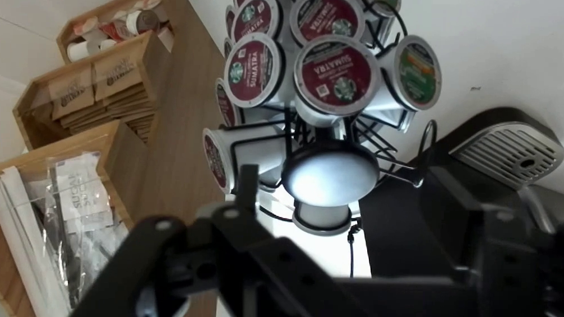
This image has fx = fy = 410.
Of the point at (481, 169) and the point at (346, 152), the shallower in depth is the point at (346, 152).
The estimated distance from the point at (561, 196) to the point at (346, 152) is 838 mm.
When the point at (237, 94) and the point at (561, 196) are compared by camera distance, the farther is the point at (561, 196).
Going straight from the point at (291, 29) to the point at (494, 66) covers 488 mm.
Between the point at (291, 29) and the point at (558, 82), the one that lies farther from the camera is the point at (558, 82).
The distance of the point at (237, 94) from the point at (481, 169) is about 642 mm.
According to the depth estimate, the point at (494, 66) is 638 mm from the camera.
